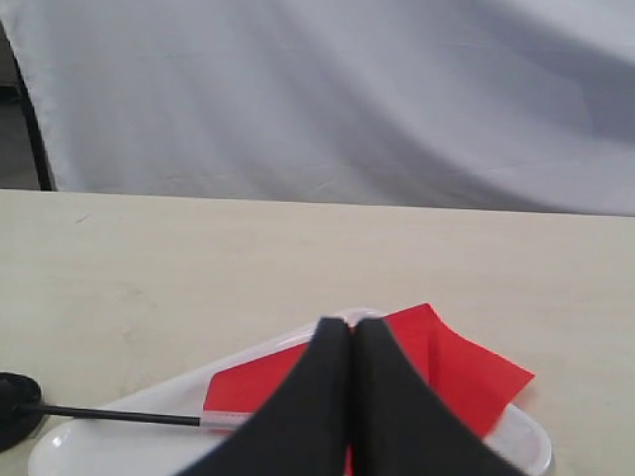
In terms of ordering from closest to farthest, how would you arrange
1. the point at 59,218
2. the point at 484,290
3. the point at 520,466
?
the point at 520,466
the point at 484,290
the point at 59,218

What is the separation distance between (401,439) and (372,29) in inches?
46.09

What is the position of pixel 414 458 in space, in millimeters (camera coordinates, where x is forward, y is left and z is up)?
(71, -11, -25)

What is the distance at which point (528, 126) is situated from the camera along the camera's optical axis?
1.236m

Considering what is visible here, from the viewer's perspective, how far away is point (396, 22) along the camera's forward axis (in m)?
1.159

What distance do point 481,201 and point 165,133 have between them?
26.03 inches

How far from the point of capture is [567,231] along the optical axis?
66.0cm

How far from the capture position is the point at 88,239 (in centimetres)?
66.0

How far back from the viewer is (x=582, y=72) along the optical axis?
3.886ft

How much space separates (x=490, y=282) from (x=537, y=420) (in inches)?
6.88

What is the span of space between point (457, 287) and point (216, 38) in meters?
0.821

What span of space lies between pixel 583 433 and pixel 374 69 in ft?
2.977

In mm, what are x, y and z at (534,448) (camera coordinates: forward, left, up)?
(383, -131, -127)

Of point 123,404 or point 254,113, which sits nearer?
point 123,404

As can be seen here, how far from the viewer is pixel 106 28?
118.5 cm

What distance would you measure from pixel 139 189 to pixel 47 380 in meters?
0.918

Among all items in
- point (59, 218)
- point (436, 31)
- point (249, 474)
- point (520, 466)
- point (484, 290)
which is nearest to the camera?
point (249, 474)

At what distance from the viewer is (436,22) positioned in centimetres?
115.9

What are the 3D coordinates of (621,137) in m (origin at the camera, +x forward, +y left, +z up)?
(1.229, -0.605, 0.200)

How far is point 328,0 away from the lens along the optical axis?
114.5 centimetres

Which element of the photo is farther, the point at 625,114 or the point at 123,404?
the point at 625,114

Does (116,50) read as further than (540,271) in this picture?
Yes

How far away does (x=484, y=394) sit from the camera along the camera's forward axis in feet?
1.352
